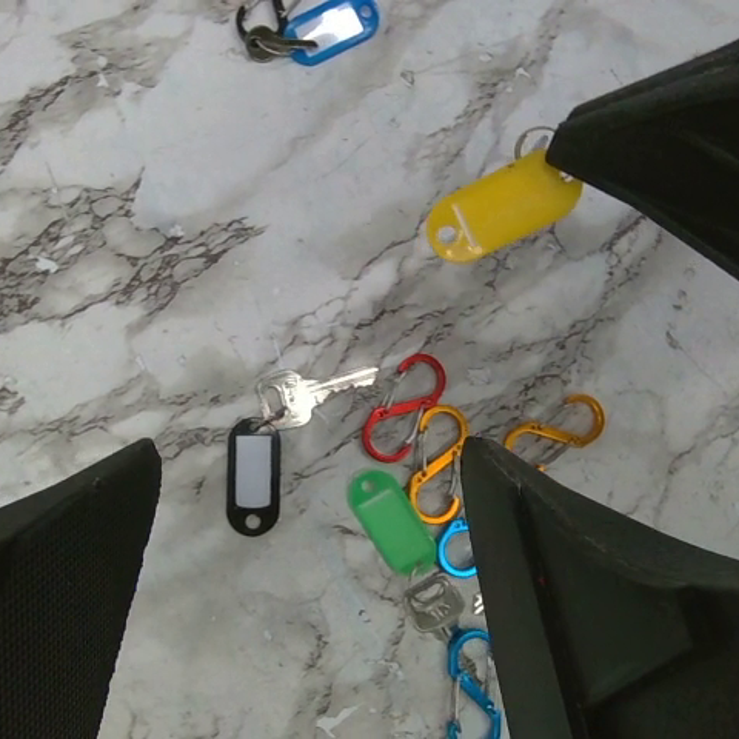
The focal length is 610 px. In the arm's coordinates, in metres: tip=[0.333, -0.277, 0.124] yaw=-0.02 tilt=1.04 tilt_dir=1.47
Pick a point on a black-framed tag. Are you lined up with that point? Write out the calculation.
Black-framed tag: pixel (253, 439)
Spot straight below the gripper: (286, 462)
Offset right in the image ≈ -0.014 m
Offset up in the image ≈ 0.009 m
Image right, in the arm's axes = (cos(yaw), sin(yaw)) = (cos(-0.02), sin(-0.02)) = (1.000, -0.020)
Image up, in the arm's axes = (-sin(yaw), cos(yaw)) = (0.020, 1.000)
Move = offset right · image right + offset up · image up = -0.014 · (1.000, -0.020) + 0.009 · (0.020, 1.000) = (-0.014, 0.009) m
Target = tip + move = (0.333, -0.277) + (-0.014, 0.009) = (0.319, -0.268) m
Length of the move = √((-0.014)² + 0.009²) = 0.017 m
Lined up (within 0.02 m)? 0.017 < 0.02, so yes
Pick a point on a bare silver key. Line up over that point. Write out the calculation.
Bare silver key: pixel (297, 396)
Spot straight below the gripper: (286, 462)
Offset right in the image ≈ 0.004 m
Offset up in the image ≈ 0.028 m
Image right, in the arm's axes = (cos(yaw), sin(yaw)) = (cos(-0.02), sin(-0.02)) = (1.000, -0.020)
Image up, in the arm's axes = (-sin(yaw), cos(yaw)) = (0.020, 1.000)
Move = offset right · image right + offset up · image up = 0.004 · (1.000, -0.020) + 0.028 · (0.020, 1.000) = (0.005, 0.028) m
Target = tip + move = (0.333, -0.277) + (0.005, 0.028) = (0.338, -0.249) m
Length of the move = √(0.005² + 0.028²) = 0.028 m
Lined up already (within 0.02 m)? 0.028 ≥ 0.02, so no
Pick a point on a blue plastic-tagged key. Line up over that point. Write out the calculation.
Blue plastic-tagged key: pixel (339, 23)
Spot straight below the gripper: (286, 462)
Offset right in the image ≈ 0.023 m
Offset up in the image ≈ 0.202 m
Image right, in the arm's axes = (cos(yaw), sin(yaw)) = (cos(-0.02), sin(-0.02)) = (1.000, -0.020)
Image up, in the arm's axes = (-sin(yaw), cos(yaw)) = (0.020, 1.000)
Move = offset right · image right + offset up · image up = 0.023 · (1.000, -0.020) + 0.202 · (0.020, 1.000) = (0.027, 0.202) m
Target = tip + move = (0.333, -0.277) + (0.027, 0.202) = (0.360, -0.075) m
Length of the move = √(0.027² + 0.202²) = 0.204 m
Lined up already (within 0.02 m)? 0.204 ≥ 0.02, so no
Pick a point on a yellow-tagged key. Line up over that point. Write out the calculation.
Yellow-tagged key: pixel (527, 196)
Spot straight below the gripper: (286, 462)
Offset right in the image ≈ 0.065 m
Offset up in the image ≈ 0.074 m
Image right, in the arm's axes = (cos(yaw), sin(yaw)) = (cos(-0.02), sin(-0.02)) = (1.000, -0.020)
Image up, in the arm's axes = (-sin(yaw), cos(yaw)) = (0.020, 1.000)
Move = offset right · image right + offset up · image up = 0.065 · (1.000, -0.020) + 0.074 · (0.020, 1.000) = (0.066, 0.073) m
Target = tip + move = (0.333, -0.277) + (0.066, 0.073) = (0.399, -0.204) m
Length of the move = √(0.066² + 0.073²) = 0.098 m
Lined up already (within 0.02 m)? 0.098 ≥ 0.02, so no
